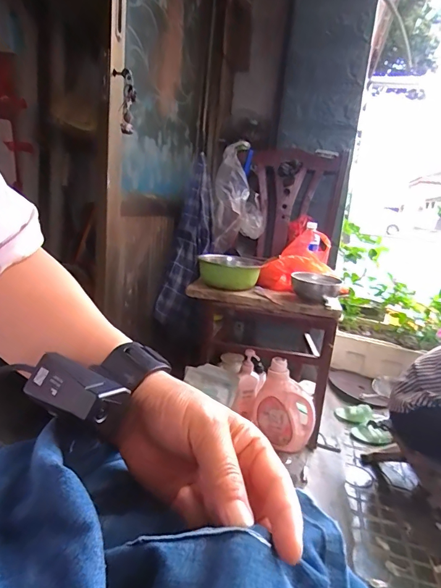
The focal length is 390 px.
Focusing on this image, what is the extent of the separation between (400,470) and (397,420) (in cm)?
19.5

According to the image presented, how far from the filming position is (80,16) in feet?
5.19

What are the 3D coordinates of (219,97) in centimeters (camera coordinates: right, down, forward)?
(-0.4, -85.9, 169.9)

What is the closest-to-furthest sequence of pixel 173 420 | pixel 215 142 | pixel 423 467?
pixel 173 420 < pixel 423 467 < pixel 215 142

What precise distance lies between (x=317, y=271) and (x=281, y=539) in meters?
1.08

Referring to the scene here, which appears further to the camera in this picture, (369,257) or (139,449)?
(369,257)

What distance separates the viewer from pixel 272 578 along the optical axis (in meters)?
0.18

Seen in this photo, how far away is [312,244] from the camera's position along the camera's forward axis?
4.244 feet

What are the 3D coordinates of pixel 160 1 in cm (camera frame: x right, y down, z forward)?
(-18.6, -91.0, 121.1)

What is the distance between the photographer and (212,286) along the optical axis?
3.876 feet

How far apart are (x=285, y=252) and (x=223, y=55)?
38.49 inches

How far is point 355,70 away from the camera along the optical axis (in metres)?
1.42

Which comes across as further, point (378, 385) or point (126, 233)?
point (378, 385)

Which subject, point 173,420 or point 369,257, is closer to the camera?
point 173,420

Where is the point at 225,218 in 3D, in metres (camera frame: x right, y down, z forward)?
(0.019, -0.270, 1.390)

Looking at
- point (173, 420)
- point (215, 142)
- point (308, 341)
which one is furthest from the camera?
point (215, 142)

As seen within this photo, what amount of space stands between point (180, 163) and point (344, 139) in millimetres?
595

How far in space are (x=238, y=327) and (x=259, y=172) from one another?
0.68 meters

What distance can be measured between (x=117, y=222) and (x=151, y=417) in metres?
0.84

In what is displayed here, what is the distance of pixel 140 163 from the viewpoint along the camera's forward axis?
1.13 metres

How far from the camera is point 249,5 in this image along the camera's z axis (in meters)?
1.72

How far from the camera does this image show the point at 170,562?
0.18 m

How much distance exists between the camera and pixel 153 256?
1313 millimetres
